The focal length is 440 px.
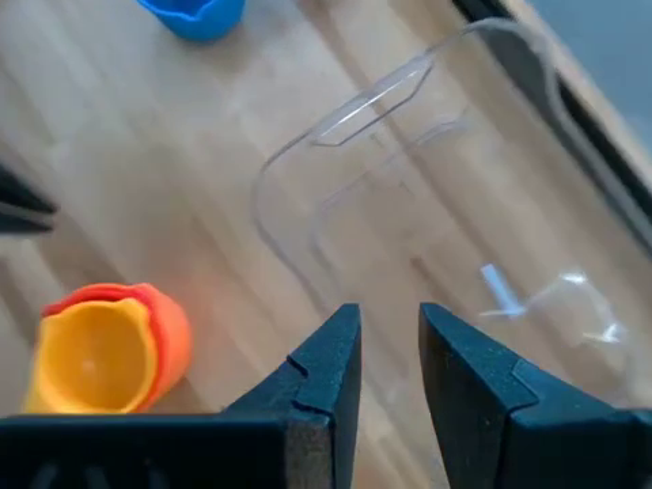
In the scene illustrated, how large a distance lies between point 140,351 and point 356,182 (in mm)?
181

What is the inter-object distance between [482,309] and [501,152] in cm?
11.4

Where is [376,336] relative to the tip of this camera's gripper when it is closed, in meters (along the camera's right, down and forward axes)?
(0.019, 0.046, 0.204)

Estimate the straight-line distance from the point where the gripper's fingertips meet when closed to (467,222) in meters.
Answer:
0.223

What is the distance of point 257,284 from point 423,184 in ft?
0.461

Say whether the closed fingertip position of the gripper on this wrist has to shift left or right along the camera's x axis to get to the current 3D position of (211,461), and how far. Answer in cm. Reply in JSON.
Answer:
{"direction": "left", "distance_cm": 2.6}

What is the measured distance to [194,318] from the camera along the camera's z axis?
0.326m

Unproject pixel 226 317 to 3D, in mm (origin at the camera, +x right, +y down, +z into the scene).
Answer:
(-72, 53, 324)

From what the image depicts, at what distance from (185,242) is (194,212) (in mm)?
23

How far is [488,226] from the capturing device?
310 millimetres

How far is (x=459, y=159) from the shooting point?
1.037 feet

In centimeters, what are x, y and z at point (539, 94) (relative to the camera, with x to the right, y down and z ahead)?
(15.4, -10.8, 30.9)

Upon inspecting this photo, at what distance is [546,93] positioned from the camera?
30.7cm

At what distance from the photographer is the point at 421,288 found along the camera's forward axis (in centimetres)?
31.2

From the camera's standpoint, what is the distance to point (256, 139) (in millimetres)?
333

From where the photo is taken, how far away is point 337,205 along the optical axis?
1.059 feet

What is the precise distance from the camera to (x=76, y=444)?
3.6 centimetres

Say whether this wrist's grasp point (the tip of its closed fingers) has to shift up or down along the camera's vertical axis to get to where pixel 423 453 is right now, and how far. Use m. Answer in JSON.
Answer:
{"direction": "down", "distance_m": 0.126}

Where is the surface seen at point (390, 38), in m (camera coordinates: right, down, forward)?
(0.049, -0.155, 0.329)

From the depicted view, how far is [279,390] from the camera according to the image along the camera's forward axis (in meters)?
0.064

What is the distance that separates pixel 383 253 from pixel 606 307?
6.33 inches

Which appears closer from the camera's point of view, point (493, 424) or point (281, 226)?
point (493, 424)

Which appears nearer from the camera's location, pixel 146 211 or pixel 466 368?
pixel 466 368

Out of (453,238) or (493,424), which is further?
(453,238)

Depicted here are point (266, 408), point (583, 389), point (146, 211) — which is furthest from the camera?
point (146, 211)

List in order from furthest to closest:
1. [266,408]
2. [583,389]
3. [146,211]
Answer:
[146,211] → [583,389] → [266,408]

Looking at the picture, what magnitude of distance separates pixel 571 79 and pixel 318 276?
0.751 feet
